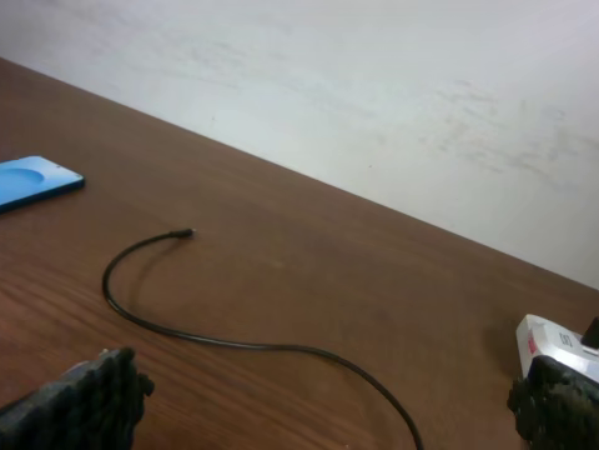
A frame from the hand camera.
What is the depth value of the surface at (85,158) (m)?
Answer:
0.526 meters
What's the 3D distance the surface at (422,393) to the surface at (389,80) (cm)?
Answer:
41.4 centimeters
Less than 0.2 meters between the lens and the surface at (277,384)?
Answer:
No
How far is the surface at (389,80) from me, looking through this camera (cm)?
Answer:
55.8 centimeters
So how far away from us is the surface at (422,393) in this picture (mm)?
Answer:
322 millimeters
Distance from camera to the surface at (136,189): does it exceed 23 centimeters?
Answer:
Yes
